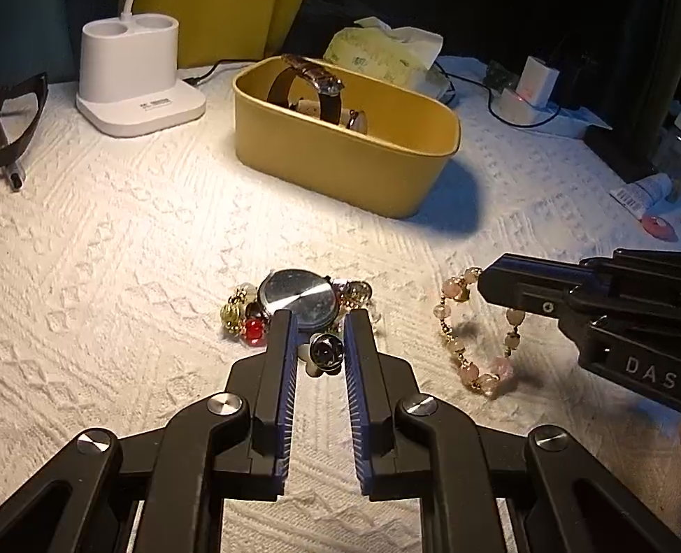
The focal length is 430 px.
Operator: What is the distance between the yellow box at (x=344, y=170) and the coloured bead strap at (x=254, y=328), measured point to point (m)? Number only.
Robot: 0.128
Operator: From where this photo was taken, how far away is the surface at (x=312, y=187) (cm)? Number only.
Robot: 29.2
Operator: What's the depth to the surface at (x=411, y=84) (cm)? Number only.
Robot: 39.4
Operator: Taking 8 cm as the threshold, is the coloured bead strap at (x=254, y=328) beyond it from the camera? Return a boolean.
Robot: True
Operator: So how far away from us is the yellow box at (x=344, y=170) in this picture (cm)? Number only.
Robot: 27.3
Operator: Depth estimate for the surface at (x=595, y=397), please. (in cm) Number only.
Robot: 21.5
